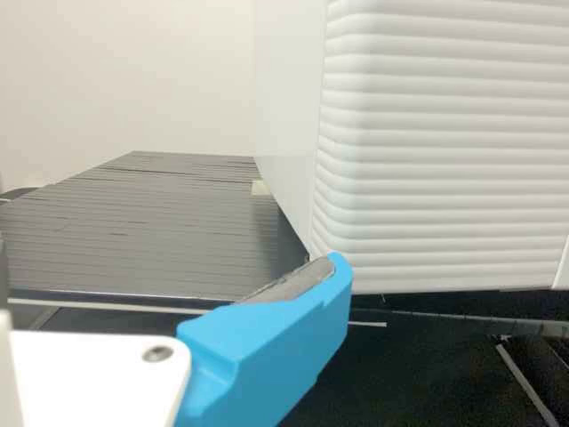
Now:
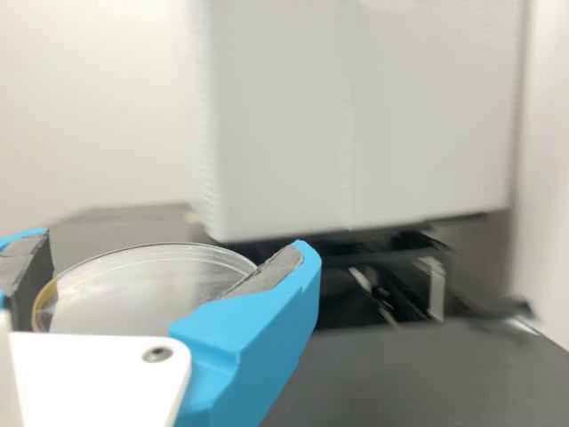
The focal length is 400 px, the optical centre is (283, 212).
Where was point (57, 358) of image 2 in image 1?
on the gripper
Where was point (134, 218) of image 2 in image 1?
[188, 177]
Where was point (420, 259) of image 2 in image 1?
out of view
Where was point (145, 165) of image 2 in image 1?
[203, 109]
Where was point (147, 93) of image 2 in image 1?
[214, 22]
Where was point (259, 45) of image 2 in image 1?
out of view
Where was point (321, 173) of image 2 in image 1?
[538, 192]
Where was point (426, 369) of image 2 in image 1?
out of view
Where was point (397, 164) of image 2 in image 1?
out of view
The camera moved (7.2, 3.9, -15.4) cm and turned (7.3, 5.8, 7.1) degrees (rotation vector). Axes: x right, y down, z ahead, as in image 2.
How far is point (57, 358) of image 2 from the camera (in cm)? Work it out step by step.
Same point in image 1: it moves with the camera, so can't triangulate
Depth by eye ≈ 6.4 cm
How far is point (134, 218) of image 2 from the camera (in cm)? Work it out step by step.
Same point in image 1: (188, 177)
Lens distortion: small
Without the rotation = (188, 177) rotated by (-7.3, -5.8, -7.1) degrees = (144, 243)
Shift in y = 243 - 218 = 25 px
Pixels from centre = 243 - 212 = 31 px
Depth = (focal length · move down - pixels from centre · move ahead) / shift = (400 · 3.9 - 31 · (-15.4)) / 25 = (1560 - (-477.4)) / 25 = 2037.4 / 25 = 81.5 cm
